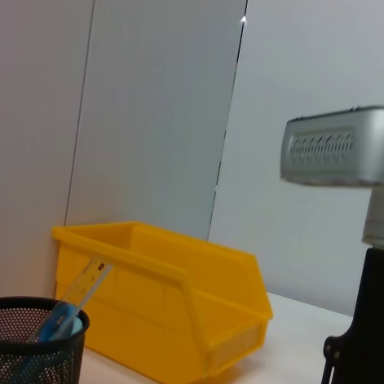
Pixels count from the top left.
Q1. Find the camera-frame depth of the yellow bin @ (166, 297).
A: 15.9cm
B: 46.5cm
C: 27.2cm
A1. B

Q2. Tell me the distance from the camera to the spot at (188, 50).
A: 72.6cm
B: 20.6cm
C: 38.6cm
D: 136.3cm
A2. A

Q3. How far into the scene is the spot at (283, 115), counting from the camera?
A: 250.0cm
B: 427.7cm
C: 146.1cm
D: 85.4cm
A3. D

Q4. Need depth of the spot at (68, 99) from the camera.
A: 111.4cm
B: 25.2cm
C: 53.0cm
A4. C

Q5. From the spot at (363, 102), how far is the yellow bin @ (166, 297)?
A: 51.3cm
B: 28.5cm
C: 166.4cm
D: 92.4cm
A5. A

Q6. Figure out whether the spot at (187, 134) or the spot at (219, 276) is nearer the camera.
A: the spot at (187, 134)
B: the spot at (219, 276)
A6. B

